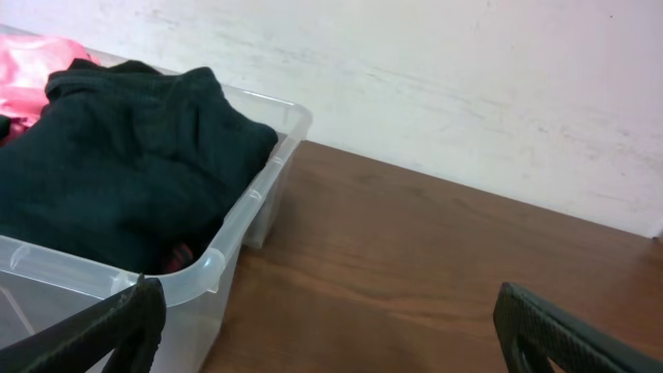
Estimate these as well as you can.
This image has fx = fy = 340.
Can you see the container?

yes

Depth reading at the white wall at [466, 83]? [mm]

543 millimetres

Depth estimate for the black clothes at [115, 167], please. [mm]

211 millimetres

